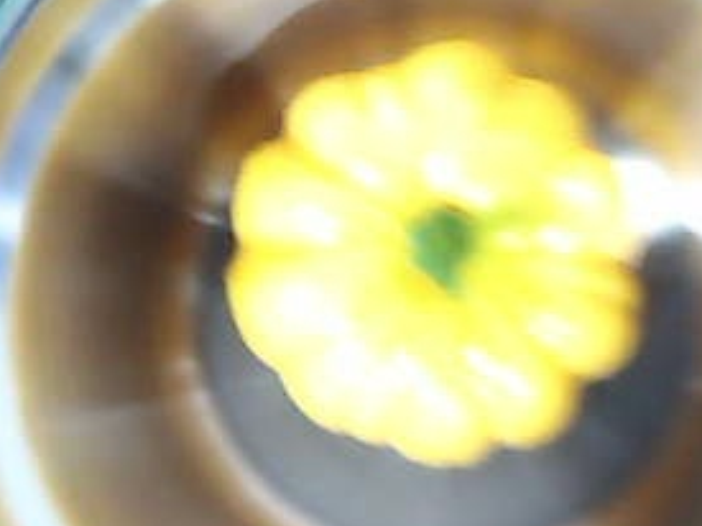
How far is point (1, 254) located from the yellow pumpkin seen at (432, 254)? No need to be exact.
3 in
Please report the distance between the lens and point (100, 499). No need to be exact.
8 in
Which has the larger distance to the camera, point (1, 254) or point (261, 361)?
point (261, 361)
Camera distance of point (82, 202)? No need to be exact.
8 in
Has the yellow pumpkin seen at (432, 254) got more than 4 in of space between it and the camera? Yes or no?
yes
